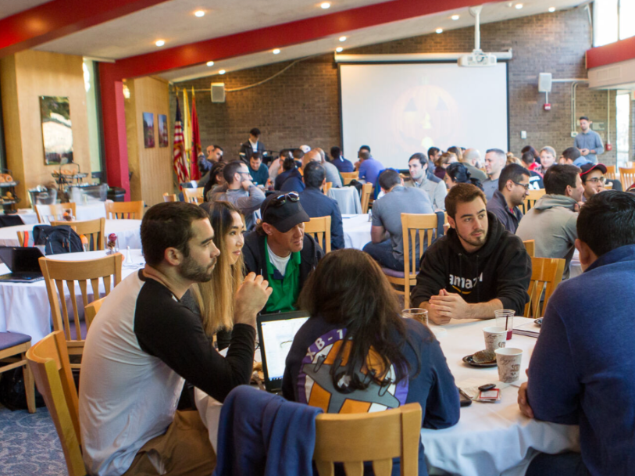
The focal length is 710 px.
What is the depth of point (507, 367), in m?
2.096
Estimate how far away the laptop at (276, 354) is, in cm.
210.9
